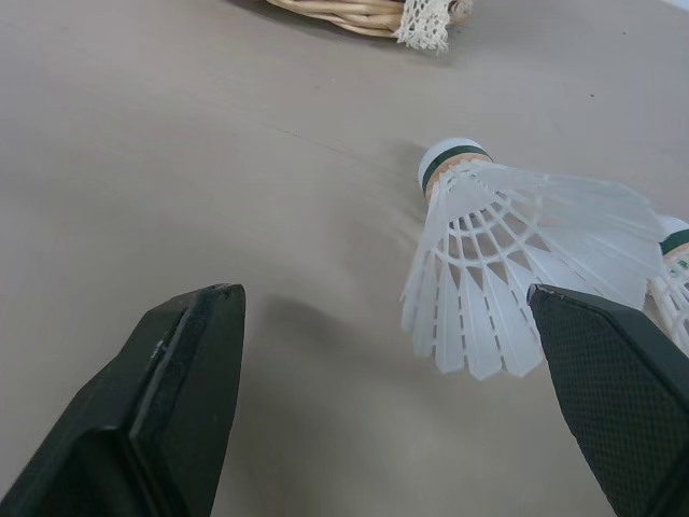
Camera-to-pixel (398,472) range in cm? The distance between the lens and pixel (398,472) is 9.4 centimetres.
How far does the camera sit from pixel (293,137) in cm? From the viewpoint of this photo, pixel (293,137) is 16.4 centimetres away.
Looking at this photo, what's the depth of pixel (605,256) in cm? The camera is separated from pixel (605,256) by 13.7 centimetres.
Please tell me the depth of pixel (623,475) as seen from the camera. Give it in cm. Pixel (623,475) is at a depth of 6.6 centimetres.
